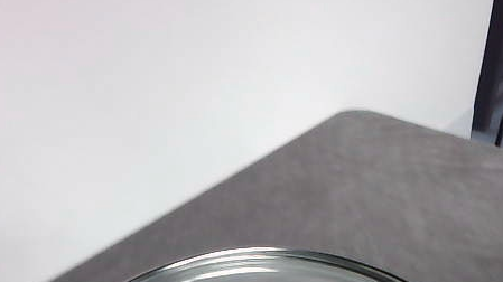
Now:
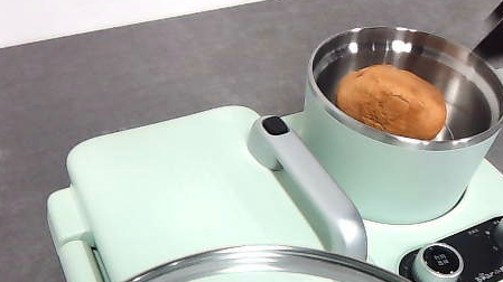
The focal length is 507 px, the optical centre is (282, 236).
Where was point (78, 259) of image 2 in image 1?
out of view
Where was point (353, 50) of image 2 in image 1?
out of view
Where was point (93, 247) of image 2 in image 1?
out of view
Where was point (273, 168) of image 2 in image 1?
out of view
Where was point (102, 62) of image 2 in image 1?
out of view
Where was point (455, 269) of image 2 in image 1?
out of view
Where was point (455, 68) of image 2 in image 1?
out of view
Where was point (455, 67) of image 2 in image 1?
out of view
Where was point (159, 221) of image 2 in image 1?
out of view
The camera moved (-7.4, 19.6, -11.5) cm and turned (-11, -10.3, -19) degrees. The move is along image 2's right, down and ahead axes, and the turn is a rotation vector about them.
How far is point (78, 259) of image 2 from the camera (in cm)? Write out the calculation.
Same point in image 1: out of view, so can't triangulate
Depth ≈ 34.9 cm
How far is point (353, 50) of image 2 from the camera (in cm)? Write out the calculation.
Same point in image 1: out of view, so can't triangulate
Depth ≈ 44.1 cm
